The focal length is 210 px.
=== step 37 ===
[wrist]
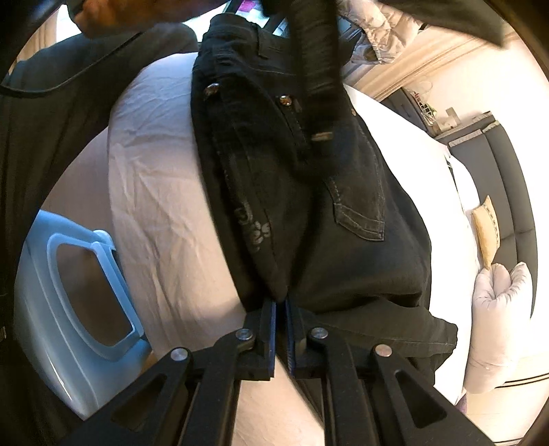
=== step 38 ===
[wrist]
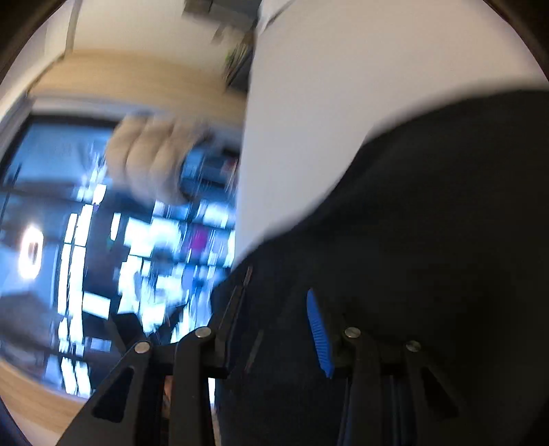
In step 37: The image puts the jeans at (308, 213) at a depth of 14.8 centimeters.
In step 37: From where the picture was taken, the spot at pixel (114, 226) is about 12.6 centimeters away.
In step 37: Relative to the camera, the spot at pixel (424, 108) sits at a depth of 152.5 centimeters.
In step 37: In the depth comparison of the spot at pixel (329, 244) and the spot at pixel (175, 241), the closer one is the spot at pixel (175, 241).
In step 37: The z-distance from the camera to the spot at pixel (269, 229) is 13.0 centimeters.
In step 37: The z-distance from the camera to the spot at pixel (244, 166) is 12.8 centimeters.
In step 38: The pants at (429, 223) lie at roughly 10.4 centimeters from the camera.
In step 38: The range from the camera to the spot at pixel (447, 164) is 9.1 centimeters.
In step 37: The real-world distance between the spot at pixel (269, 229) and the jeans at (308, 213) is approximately 3.5 centimeters.
